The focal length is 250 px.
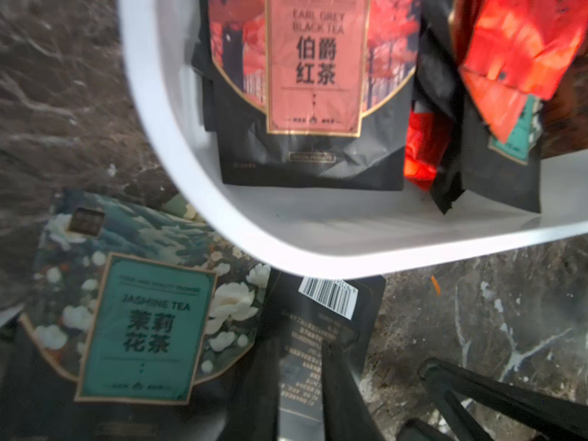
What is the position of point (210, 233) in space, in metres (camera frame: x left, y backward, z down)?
(0.033, -0.103, 0.005)

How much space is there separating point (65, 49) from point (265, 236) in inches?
4.25

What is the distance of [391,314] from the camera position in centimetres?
15.3

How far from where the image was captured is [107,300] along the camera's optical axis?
0.088m

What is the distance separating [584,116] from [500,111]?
0.184 ft

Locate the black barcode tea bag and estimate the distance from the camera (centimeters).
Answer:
[328,300], 12.9 centimeters

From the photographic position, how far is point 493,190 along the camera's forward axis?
0.368 ft

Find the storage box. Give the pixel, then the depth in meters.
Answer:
(342, 259), 0.063 meters

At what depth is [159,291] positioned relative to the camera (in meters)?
0.092

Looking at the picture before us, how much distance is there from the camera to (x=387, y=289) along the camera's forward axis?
0.498 ft

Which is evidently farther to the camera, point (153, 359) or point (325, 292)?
point (325, 292)

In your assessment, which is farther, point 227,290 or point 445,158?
point 445,158

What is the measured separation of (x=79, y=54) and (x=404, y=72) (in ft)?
0.407

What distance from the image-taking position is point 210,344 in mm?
100

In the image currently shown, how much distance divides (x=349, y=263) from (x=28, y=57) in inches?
5.10

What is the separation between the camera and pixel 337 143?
9.9cm

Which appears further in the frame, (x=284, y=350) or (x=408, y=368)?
(x=408, y=368)

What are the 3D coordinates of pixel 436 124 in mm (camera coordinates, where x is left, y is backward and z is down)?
(-70, -117, -44)

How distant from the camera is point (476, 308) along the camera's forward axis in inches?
7.19
